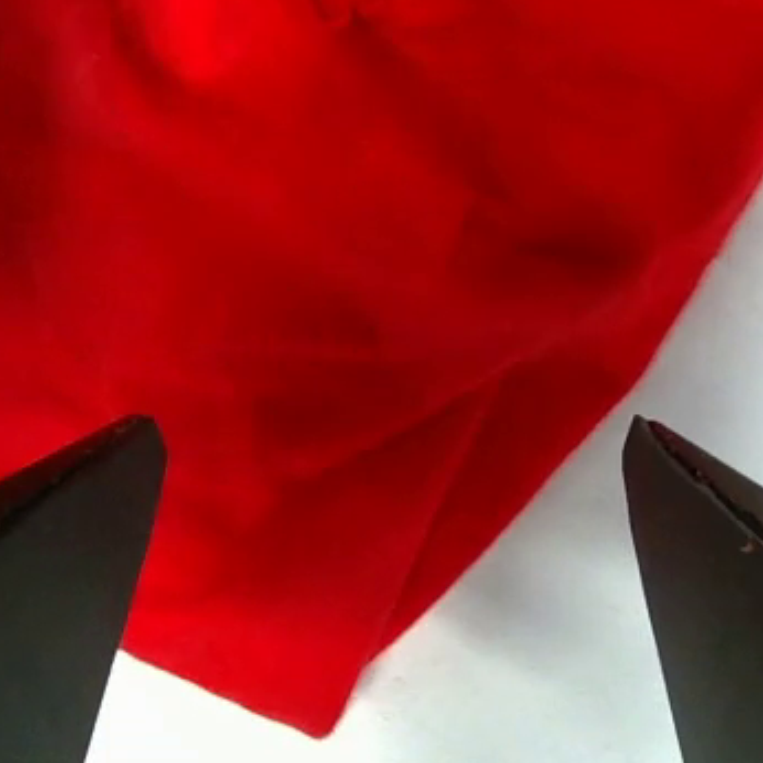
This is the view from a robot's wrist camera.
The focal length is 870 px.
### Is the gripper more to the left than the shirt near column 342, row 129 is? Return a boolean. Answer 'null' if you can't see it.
false

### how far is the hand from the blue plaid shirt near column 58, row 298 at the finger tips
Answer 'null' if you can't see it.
null

